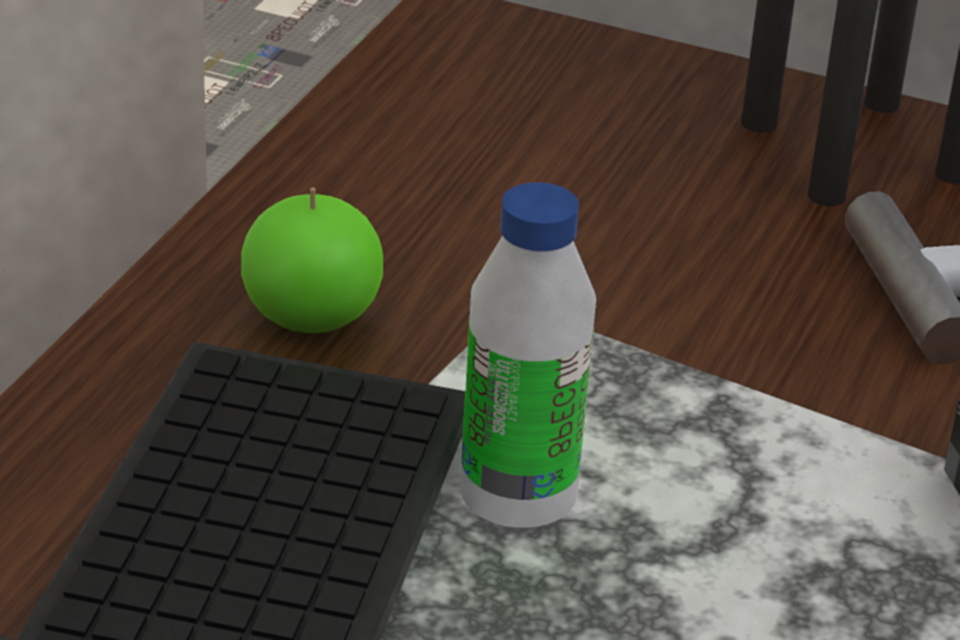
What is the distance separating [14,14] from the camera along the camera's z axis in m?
1.24

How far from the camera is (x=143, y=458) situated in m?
0.95

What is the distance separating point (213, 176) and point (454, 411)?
162.4 cm

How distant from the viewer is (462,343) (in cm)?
105.7

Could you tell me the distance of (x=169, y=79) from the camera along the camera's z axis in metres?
1.43

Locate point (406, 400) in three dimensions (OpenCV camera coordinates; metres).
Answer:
(-0.032, 0.035, 0.991)

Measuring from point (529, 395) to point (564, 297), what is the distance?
0.147 feet

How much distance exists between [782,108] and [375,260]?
0.32m

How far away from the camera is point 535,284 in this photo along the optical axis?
2.918 ft

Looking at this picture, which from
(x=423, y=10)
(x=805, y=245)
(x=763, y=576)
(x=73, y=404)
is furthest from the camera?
(x=423, y=10)

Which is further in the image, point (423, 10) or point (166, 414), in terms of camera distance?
point (423, 10)

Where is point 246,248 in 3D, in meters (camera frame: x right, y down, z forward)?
(-0.106, -0.033, 1.038)

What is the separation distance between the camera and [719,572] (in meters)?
0.93

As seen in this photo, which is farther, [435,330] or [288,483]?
[435,330]

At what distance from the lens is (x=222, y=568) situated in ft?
2.94

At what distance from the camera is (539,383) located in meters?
0.91

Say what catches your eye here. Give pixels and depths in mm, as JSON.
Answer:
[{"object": "bottle", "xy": [528, 364], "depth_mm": 902}]

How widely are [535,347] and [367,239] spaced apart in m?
0.16
